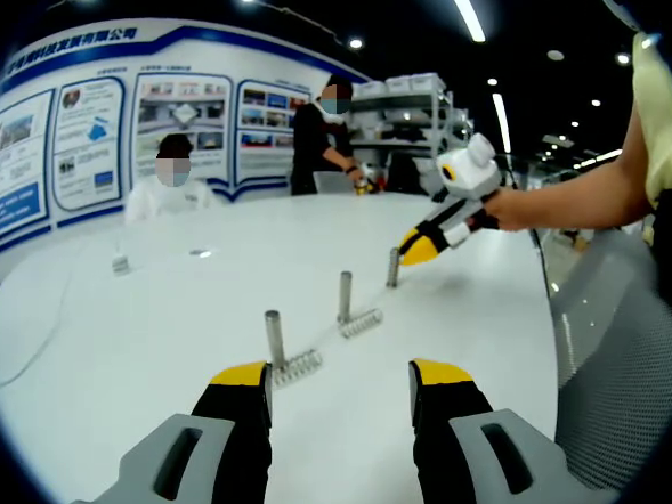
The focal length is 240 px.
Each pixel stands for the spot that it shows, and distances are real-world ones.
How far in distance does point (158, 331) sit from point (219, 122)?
7.404 ft

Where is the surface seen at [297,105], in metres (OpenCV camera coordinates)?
(-0.447, -1.688, 2.397)

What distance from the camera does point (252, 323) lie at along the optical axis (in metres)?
0.250

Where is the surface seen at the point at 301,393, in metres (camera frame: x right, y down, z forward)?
(-0.027, 0.113, 0.167)

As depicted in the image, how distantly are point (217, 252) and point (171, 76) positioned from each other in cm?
208.3

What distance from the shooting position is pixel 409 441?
12.3cm

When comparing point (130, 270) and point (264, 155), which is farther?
point (264, 155)

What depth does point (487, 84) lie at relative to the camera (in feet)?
9.593

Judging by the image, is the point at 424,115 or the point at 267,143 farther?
the point at 424,115

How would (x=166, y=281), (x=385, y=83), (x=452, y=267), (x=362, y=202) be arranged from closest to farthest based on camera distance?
(x=166, y=281) → (x=452, y=267) → (x=362, y=202) → (x=385, y=83)

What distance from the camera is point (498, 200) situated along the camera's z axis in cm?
26.2

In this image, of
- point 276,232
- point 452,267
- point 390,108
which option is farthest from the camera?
point 390,108

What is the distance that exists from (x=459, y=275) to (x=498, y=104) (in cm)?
454.2

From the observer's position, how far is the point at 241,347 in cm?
21.2

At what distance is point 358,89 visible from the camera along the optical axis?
2.412m

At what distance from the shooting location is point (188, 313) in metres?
0.253

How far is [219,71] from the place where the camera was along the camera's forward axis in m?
1.604

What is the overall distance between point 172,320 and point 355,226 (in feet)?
1.772

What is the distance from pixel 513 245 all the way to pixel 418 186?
6.070 feet

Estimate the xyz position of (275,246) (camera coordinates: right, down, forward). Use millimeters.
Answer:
(-126, -11, 495)

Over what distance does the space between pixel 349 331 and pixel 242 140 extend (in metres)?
2.380

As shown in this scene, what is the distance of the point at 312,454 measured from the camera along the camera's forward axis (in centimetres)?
11.6

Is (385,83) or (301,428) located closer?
(301,428)
